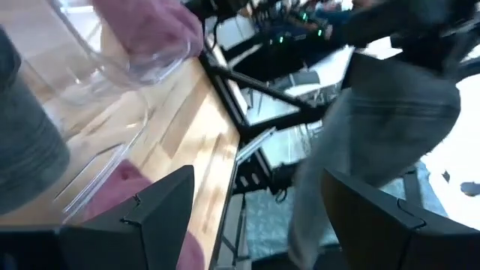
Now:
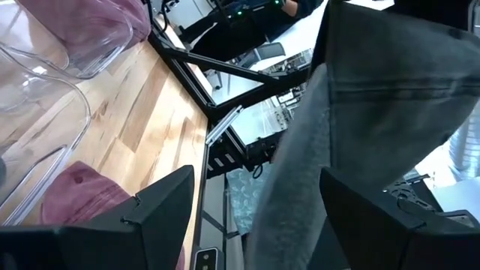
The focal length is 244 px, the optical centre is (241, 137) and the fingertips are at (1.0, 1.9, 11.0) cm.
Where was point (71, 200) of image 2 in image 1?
[118, 194]
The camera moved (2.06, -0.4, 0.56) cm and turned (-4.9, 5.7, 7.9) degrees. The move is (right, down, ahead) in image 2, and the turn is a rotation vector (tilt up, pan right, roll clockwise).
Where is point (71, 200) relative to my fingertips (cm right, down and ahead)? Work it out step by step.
In image 1: (118, 194)
Lens distortion: small
With the camera's turn undone = (118, 194) rotated by (4.9, -5.7, -7.9) degrees = (97, 193)
Parallax in x = 97 - 71 = 26 px
Pixels from centre = 97 - 241 = -144 px
Depth = (focal length × move right - pixels from centre × move ahead) / parallax = (244 × 2.06 - (-144) × 0.56) / 26 = (502.64 - (-80.64)) / 26 = 583.28 / 26 = 22.4 cm
Right of the camera ≈ -15.8 cm
Down from the camera ≈ 5.9 cm
Offset = (right, down, depth) - fingertips = (-15.8, 5.9, 22.4) - (1.0, 1.9, 11.0) = (-16.8, 4.0, 11.4) cm
Is that point where the fingertips would close? no
